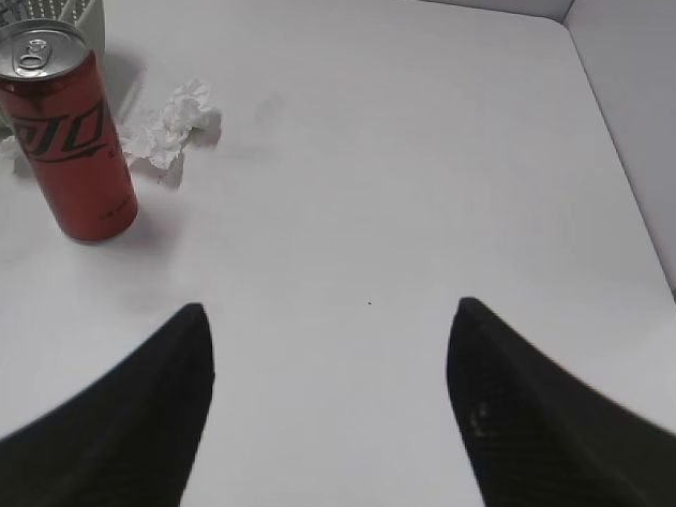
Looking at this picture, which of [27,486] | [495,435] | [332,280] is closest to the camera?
[27,486]

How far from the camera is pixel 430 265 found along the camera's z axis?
0.397 meters

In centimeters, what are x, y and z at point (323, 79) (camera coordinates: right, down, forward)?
(-1.5, -17.2, 51.4)

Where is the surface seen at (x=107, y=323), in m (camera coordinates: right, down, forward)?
(-0.147, 0.044, 0.340)

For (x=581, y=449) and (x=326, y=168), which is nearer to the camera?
(x=581, y=449)

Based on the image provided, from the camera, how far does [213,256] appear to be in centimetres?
37.9

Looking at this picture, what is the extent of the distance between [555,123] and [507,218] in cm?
14.7

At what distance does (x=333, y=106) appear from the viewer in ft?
1.614

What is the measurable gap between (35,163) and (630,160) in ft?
1.576

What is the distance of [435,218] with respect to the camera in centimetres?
42.5

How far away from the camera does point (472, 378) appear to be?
10.6 centimetres

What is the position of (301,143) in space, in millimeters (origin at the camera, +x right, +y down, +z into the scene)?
(-32, -97, 458)

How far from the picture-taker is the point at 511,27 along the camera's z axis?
2.021ft

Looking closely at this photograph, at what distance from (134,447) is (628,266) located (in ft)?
1.404

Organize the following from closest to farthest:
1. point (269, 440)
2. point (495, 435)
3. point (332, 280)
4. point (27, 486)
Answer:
1. point (27, 486)
2. point (495, 435)
3. point (269, 440)
4. point (332, 280)

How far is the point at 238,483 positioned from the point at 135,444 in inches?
9.35

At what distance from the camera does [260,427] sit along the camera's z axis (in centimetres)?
31.2

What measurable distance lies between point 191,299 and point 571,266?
28.6 centimetres

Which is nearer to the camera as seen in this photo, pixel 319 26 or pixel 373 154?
pixel 373 154

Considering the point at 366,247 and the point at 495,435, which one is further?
the point at 366,247

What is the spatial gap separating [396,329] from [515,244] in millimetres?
130

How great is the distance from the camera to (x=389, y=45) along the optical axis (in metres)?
0.563

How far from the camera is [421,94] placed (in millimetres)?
518
